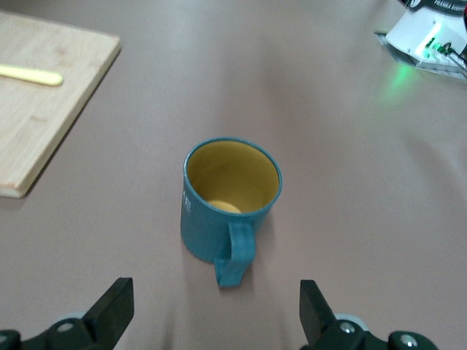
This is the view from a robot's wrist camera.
**with the rectangular wooden cutting board @ 38,113 as reference, is the cup up or down in the image
A) down
B) up**
A) down

**Are the fingertips left or right of the rectangular wooden cutting board @ 38,113 from this viewpoint?
A) left
B) right**
B) right

**Given that the cup won't move, must the rectangular wooden cutting board @ 38,113 go left or right to reach it?
A) right
B) left**
A) right

